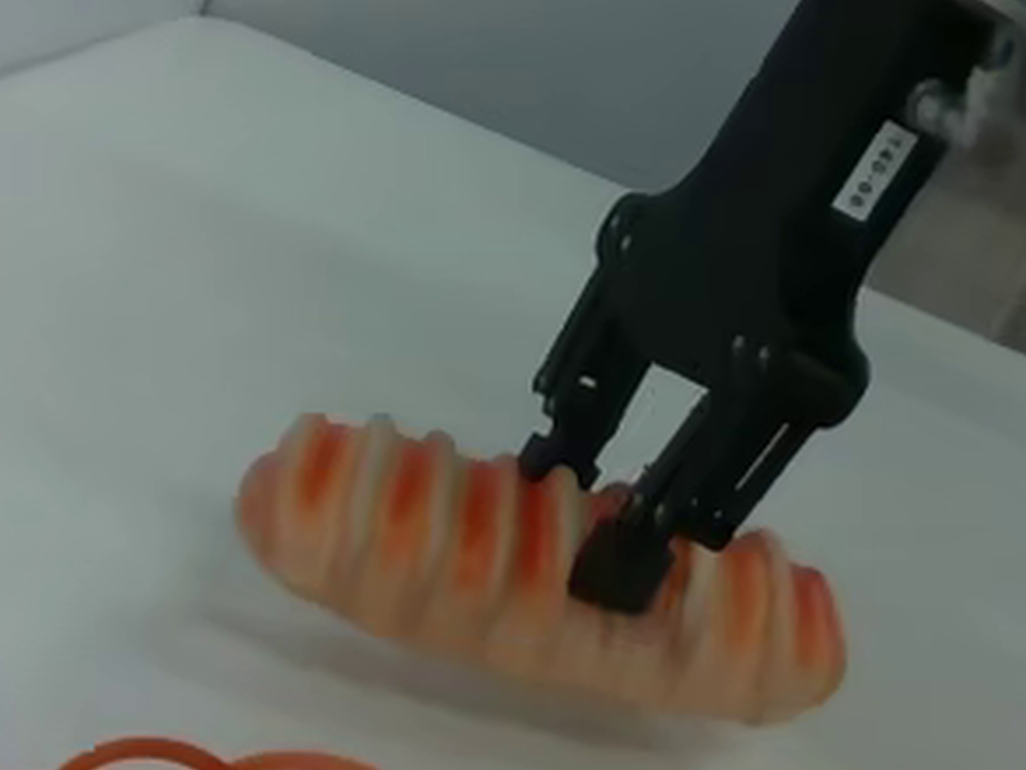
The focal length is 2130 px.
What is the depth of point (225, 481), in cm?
56.0
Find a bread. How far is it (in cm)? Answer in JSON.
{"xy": [400, 523], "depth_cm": 45.9}
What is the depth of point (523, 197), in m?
0.809
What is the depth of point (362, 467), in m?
0.465
